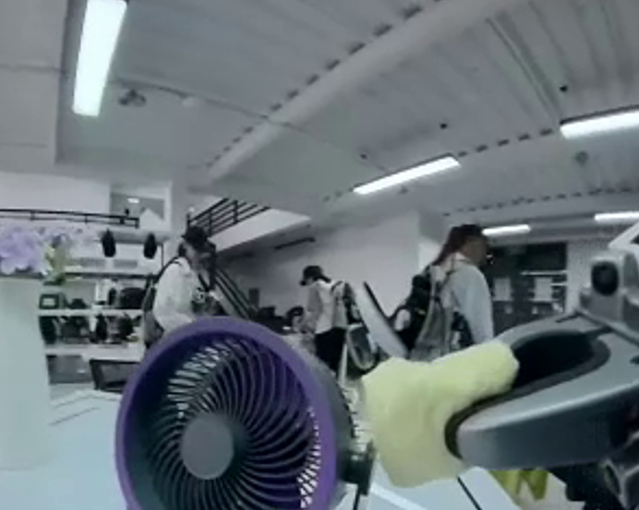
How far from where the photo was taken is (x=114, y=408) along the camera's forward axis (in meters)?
0.494

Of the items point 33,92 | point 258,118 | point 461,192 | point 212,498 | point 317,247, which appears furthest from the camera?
point 317,247

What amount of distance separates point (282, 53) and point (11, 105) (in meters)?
2.289

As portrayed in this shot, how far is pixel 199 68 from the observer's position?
2454 mm

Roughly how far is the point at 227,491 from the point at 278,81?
3047mm

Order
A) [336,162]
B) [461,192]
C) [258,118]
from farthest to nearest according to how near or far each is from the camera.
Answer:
[461,192] → [336,162] → [258,118]

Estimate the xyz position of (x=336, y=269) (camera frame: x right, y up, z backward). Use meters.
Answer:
(0.283, -0.224, -5.587)

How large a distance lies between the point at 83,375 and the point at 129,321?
0.952 meters

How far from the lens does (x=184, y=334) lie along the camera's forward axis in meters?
0.188

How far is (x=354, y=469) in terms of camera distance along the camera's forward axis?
5.92 inches

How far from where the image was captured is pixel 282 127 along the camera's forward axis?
3195 mm

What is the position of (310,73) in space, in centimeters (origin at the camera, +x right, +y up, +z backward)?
(-0.8, 144.7, -268.4)

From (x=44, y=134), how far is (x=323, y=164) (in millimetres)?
3137

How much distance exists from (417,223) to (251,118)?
2932 mm

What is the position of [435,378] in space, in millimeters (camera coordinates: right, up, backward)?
(53, -51, -143)

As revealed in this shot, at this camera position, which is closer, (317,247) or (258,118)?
(258,118)

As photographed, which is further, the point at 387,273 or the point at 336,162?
the point at 387,273

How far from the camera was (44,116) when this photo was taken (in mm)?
2421

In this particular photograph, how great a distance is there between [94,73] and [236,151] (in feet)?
6.484

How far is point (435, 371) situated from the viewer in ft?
0.480

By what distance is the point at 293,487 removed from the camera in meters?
0.150

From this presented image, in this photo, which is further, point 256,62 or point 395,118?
point 395,118

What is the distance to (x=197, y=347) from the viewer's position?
193mm
